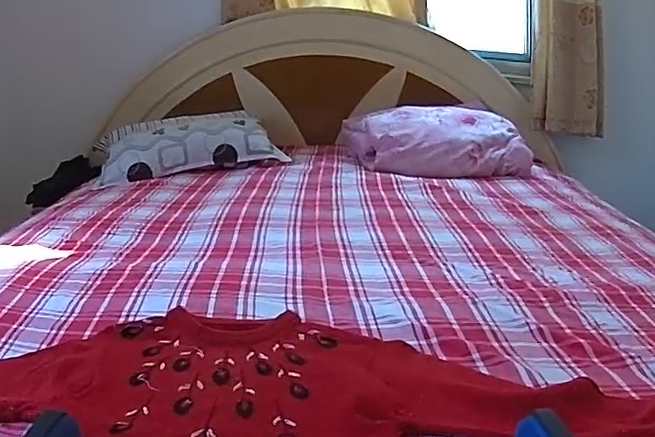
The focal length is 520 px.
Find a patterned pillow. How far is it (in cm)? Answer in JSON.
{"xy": [171, 145], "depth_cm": 153.9}
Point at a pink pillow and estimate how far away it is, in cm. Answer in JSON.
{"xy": [429, 141], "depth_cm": 148.8}
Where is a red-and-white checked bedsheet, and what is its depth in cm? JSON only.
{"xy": [519, 279], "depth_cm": 77.9}
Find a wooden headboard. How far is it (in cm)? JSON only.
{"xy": [302, 69], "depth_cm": 186.5}
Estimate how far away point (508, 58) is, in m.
1.882
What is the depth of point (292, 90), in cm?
189.7
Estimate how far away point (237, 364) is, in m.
0.577
